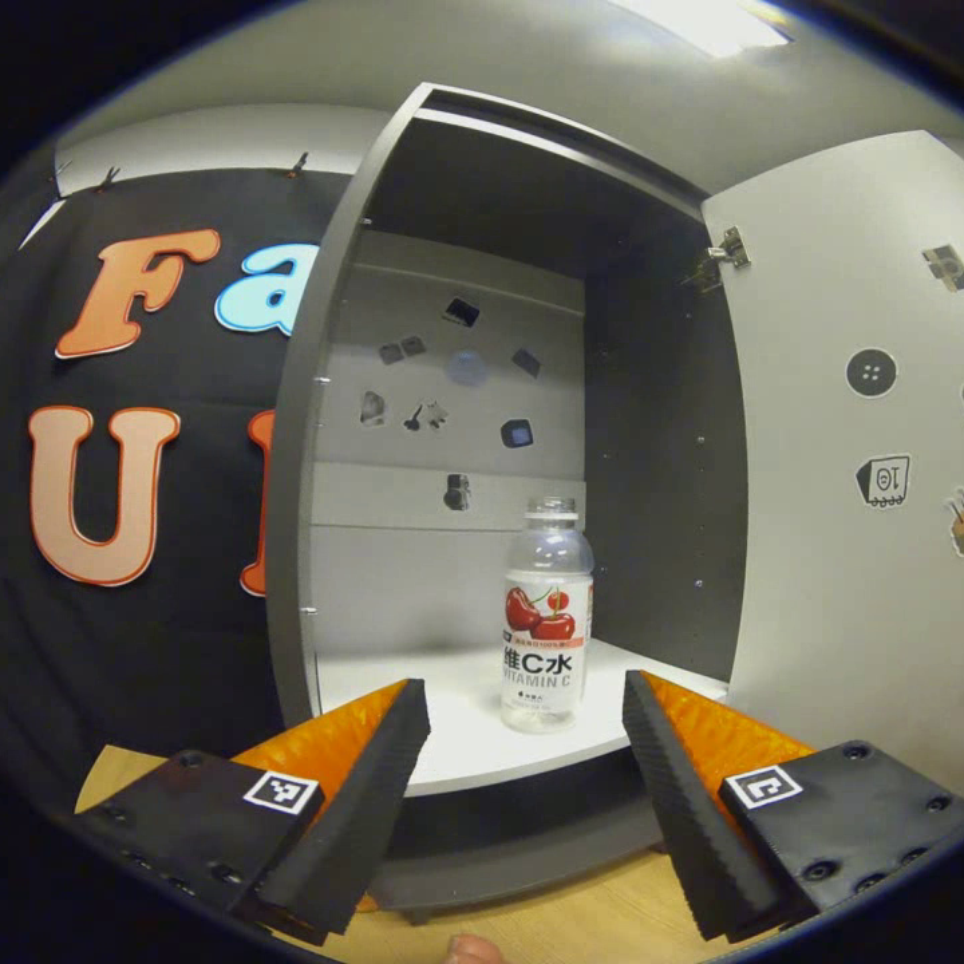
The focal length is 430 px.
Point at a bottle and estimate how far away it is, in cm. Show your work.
Location: (549, 567)
Edges: (505, 612), (589, 617)
Size in pixels = √((589 − 505)² + (617 − 612)²) = 84 px
Real size ≈ 5.8 cm
Distance from the camera = focal length × real size / size in pixels = 430 × 5.8 / 84 = 29.7 cm
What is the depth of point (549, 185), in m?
0.35
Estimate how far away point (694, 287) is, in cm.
40.5
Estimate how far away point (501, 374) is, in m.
0.55
